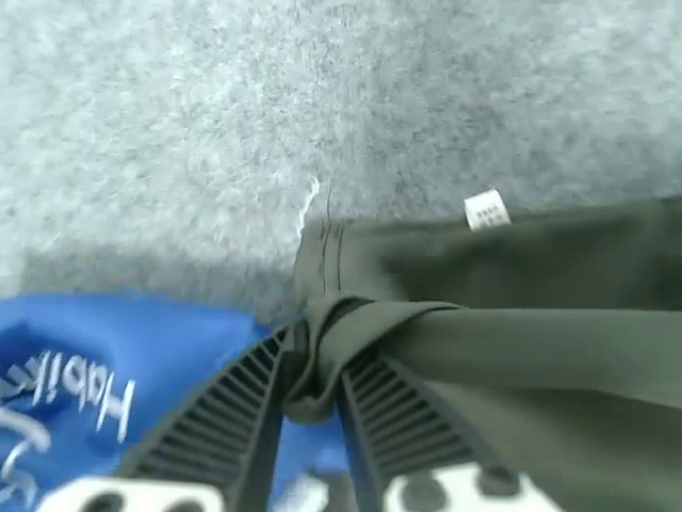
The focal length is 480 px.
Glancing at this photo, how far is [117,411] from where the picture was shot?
0.175 metres

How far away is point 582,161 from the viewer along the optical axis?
0.192m

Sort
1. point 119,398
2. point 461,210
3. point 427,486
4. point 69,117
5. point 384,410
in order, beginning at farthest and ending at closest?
point 69,117 → point 461,210 → point 119,398 → point 384,410 → point 427,486

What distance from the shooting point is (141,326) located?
179 mm

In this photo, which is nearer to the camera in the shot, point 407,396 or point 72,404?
point 407,396

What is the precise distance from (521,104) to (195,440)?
17.5 cm

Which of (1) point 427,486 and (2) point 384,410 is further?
(2) point 384,410

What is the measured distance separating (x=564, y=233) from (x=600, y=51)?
0.079m

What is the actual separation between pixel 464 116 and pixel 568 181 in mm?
49

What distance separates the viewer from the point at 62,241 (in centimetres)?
22.8

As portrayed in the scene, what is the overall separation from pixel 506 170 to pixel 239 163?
114 millimetres

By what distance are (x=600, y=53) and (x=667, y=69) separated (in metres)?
0.026

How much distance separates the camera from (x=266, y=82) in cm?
21.2

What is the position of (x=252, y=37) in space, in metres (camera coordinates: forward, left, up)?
(0.213, 0.039, 0.096)

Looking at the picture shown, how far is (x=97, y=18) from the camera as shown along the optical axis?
0.225 meters

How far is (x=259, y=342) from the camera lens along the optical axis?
12.0cm

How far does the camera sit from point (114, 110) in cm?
22.4

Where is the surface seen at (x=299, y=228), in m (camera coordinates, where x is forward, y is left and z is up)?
(0.210, 0.017, 0.012)

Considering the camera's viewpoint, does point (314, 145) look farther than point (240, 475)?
Yes

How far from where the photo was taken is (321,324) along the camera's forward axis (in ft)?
0.417

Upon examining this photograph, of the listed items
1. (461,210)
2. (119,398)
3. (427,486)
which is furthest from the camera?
(461,210)

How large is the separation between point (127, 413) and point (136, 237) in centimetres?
8.3

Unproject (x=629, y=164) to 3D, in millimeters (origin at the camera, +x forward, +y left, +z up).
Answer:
(190, -114, 35)
